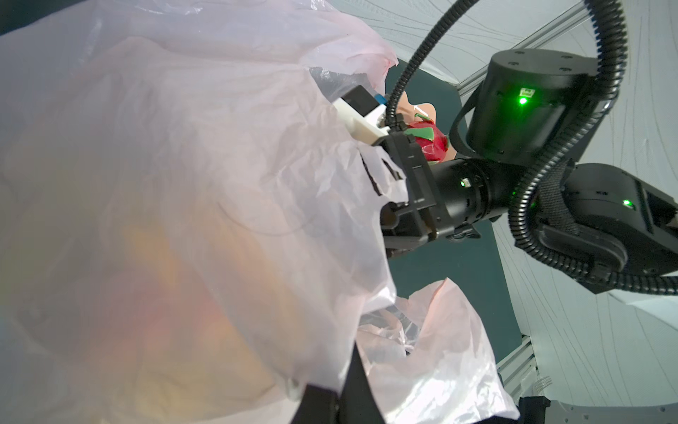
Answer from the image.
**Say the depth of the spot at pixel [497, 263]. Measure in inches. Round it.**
25 in

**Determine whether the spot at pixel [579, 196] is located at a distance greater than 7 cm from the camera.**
yes

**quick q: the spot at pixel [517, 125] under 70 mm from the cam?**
no

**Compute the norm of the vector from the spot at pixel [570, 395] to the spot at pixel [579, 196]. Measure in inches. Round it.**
29 in

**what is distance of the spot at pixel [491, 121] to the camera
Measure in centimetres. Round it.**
15 cm

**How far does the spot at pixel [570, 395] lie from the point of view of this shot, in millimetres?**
575 mm

